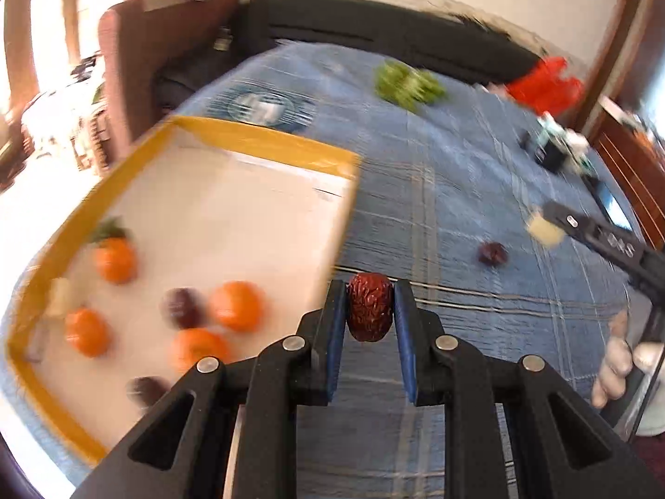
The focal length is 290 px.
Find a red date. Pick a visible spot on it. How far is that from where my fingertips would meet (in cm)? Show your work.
Where the fingertips would meet: at (369, 287), depth ≈ 13.1 cm
Red date: at (369, 313), depth ≈ 10.5 cm
Ahead = object depth - fingertip depth = 10.5 - 13.1 = -2.6 cm
Right of the fingertips ≈ 0.0 cm
Down from the fingertips ≈ 0.3 cm
Total distance = √(ahead² + right² + down²) = √((-2.6)² + 0.0² + 0.3²) = 2.6 cm
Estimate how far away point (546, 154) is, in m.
0.425
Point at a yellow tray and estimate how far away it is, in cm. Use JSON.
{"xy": [279, 145], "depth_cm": 27.6}
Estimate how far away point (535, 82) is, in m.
1.006
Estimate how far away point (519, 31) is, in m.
1.282
